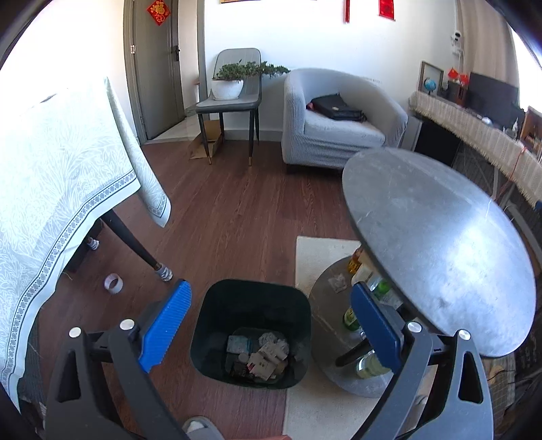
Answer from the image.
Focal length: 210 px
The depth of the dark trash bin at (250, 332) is 59.1 centimeters.
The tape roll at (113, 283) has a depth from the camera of 66.5 centimeters.
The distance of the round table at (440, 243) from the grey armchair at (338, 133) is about 95.3 centimeters.
